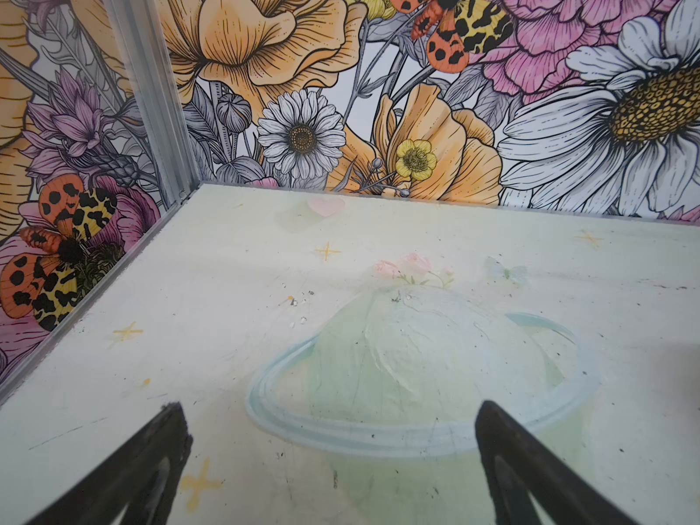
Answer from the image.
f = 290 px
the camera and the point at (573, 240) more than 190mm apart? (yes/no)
yes
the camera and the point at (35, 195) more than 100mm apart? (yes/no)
yes
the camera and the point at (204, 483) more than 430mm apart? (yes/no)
no
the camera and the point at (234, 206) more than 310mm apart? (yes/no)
yes
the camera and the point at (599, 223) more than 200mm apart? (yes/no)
yes
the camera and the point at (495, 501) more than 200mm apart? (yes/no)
no
